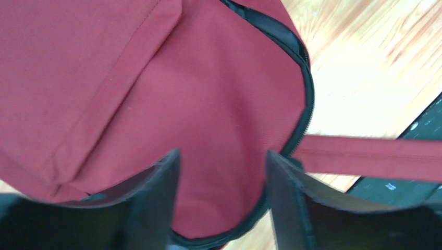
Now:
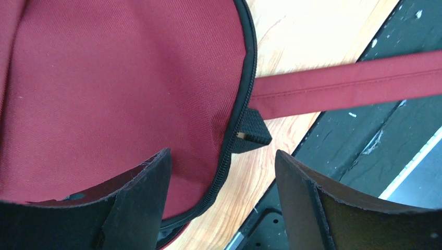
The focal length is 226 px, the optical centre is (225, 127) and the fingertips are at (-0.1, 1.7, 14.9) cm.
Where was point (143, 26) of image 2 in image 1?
[229, 77]
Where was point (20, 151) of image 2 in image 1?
[111, 148]
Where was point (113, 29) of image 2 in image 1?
[207, 75]
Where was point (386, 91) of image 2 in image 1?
[425, 171]
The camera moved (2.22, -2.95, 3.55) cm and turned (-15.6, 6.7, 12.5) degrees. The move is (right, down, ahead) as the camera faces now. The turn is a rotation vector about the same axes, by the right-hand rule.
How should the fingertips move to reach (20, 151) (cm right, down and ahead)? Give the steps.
In image 1: (111, 148)
Lens distortion: small
Without the rotation = (111, 148) rotated by (15.6, -6.7, -12.5) degrees = (77, 115)
Shift in x = 77 − 20 = 57 px
Pixels from centre = 77 − 225 = -148 px
Depth = (focal length × move right − pixels from centre × move ahead) ÷ shift = (226 × 2.22 − (-148) × 3.55) ÷ 57 = (501.72 − (-525.4)) ÷ 57 = 1027.12 ÷ 57 = 18.0 cm
Right of the camera ≈ -16.5 cm
Down from the camera ≈ 2.0 cm
From the fingertips = (right, down, depth) − fingertips = (-16.5, 2.0, 18.0) − (-0.1, 1.7, 14.9) = (-16.4, 0.3, 3.1) cm
Between the fingers? no
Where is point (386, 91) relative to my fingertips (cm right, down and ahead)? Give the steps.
In image 1: (425, 171)
Lens distortion: small
Without the rotation = (425, 171) rotated by (15.6, -6.7, -12.5) degrees = (382, 70)
Shift in y = 70 − 91 = -21 px
Pixels from centre = 70 − 127 = -57 px
Depth = (focal length × move down − pixels from centre × move ahead) ÷ shift = (226 × (-2.95) − (-57) × 3.55) ÷ (-21) = (-666.7 − (-202.35)) ÷ (-21) = -464.35 ÷ (-21) = 22.1 cm
Right of the camera ≈ 16.0 cm
Down from the camera ≈ -3.5 cm
From the fingertips = (right, down, depth) − fingertips = (16.0, -3.5, 22.1) − (-0.1, 1.7, 14.9) = (16.1, -5.2, 7.2) cm
Between the fingers? no
